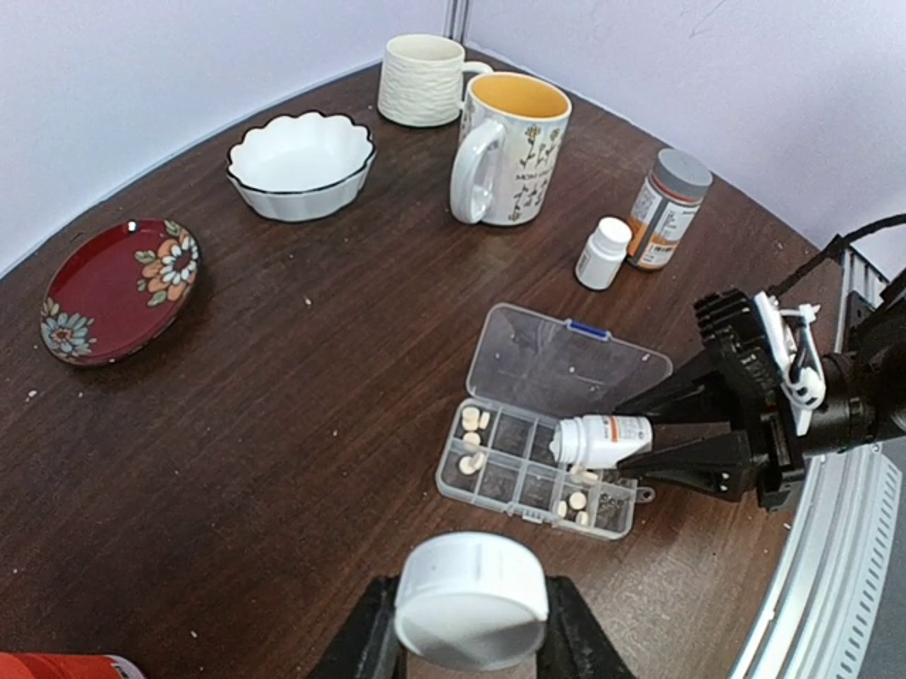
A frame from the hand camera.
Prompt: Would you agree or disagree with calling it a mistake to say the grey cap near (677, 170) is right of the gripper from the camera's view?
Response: Disagree.

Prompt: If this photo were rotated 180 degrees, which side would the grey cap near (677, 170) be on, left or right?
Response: Left.

